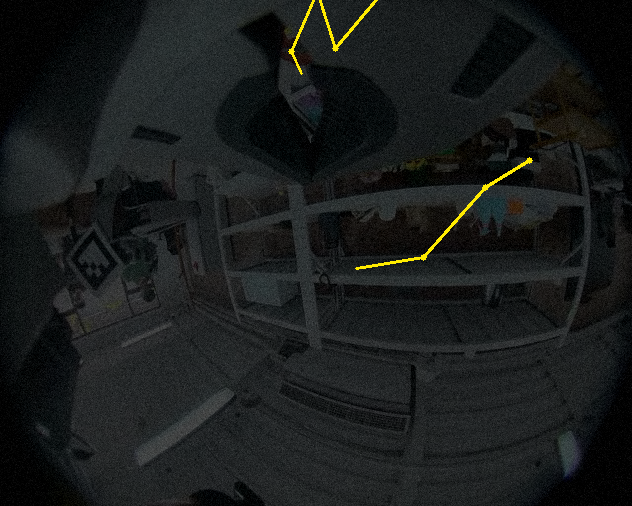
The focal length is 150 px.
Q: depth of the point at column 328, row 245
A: approx. 2.9 ft
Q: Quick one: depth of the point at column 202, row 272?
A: approx. 6.5 ft
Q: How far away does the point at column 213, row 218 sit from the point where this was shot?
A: approx. 6.7 ft
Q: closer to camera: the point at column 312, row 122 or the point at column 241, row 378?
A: the point at column 312, row 122
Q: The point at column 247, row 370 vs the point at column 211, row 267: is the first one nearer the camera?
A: yes
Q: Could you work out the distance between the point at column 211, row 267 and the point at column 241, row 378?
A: approx. 5.2 ft
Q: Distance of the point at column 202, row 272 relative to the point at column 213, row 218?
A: approx. 2.8 ft
